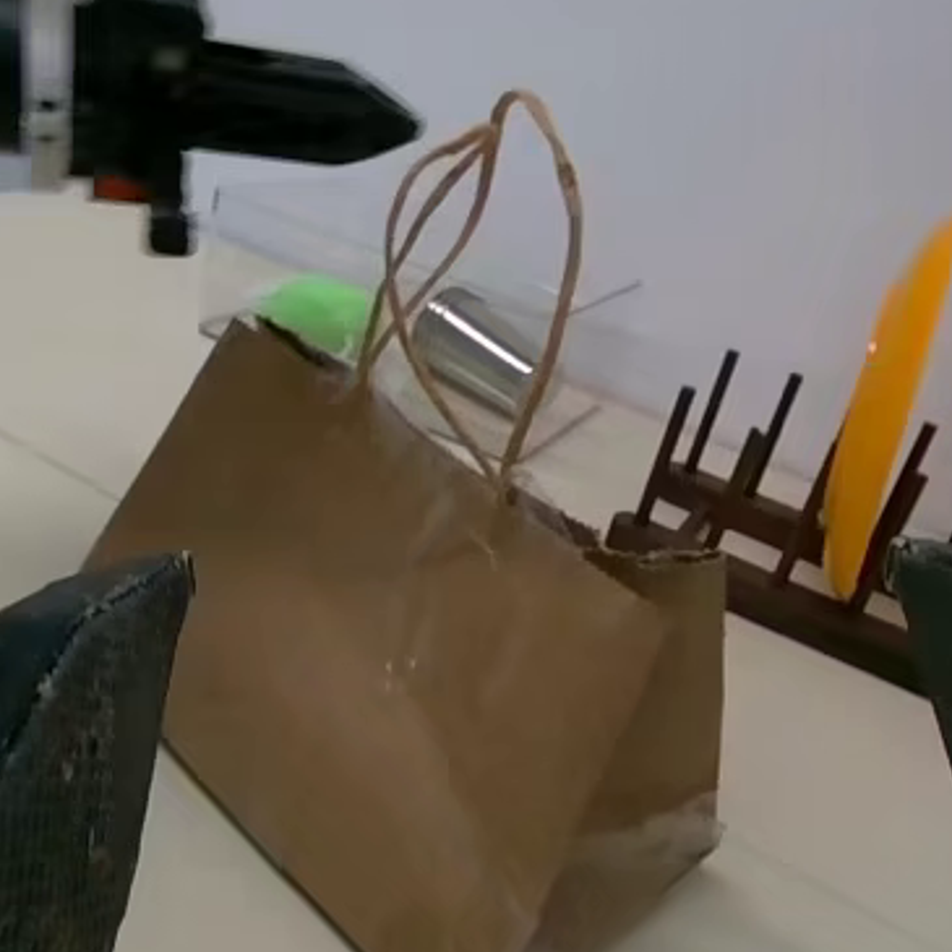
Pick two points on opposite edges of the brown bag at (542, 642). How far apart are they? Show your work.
True span ≈ 20.7 cm
Endpoints: (271, 330), (715, 842)
Span in the image = √((715 − 271)² + (842 − 330)²) = 678 px
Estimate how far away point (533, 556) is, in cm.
25.4
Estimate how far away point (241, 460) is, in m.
0.32
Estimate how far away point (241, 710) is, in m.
0.30
